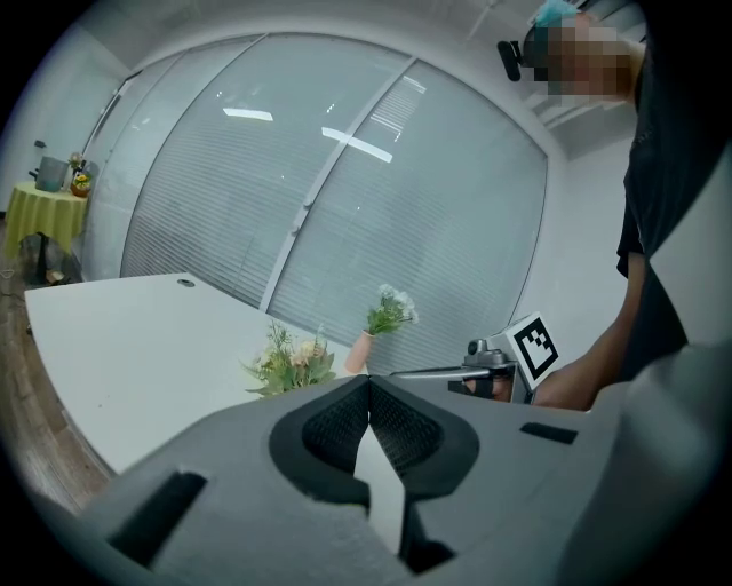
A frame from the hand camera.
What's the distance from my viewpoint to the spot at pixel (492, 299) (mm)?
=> 724 mm
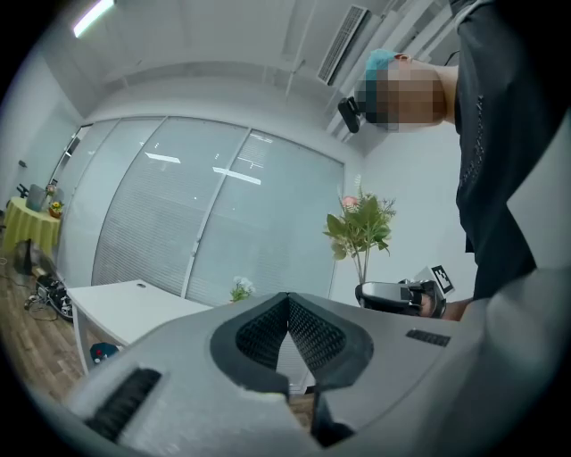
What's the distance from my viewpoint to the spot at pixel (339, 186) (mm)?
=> 1305 mm
